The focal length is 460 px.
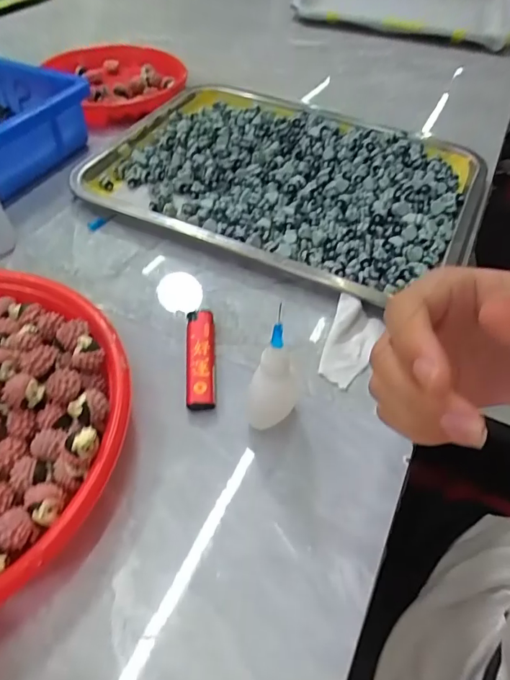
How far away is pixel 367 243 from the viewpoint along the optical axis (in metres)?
0.383

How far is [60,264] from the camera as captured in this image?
0.380 meters

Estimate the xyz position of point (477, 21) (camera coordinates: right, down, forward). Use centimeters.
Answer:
(38.3, -54.6, 78.8)

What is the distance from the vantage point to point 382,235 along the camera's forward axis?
39.0 cm

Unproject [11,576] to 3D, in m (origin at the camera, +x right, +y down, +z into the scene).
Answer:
(-0.112, 0.109, 0.210)

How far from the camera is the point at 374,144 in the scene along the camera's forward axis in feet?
1.534

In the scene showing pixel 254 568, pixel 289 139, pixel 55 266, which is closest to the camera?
pixel 254 568

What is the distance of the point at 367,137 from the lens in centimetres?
47.7

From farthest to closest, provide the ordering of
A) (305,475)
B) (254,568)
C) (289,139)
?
1. (289,139)
2. (305,475)
3. (254,568)

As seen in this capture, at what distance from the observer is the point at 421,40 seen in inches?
28.67

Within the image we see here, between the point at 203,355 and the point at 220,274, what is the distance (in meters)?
0.092

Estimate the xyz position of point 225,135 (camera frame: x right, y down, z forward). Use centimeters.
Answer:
(-2.9, -20.6, 46.2)

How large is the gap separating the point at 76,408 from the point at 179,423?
0.211 feet

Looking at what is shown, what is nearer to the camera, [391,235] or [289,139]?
[391,235]

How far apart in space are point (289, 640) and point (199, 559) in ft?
0.187

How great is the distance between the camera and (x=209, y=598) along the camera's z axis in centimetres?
22.6

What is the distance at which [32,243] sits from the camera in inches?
15.56

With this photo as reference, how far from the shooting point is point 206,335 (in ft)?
1.052

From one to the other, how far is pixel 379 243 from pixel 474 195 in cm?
12.6

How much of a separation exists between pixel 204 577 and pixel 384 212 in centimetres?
32.0

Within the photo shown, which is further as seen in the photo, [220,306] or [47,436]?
[220,306]

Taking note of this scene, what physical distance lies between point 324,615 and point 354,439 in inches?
3.90

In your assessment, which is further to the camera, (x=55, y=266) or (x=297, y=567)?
(x=55, y=266)
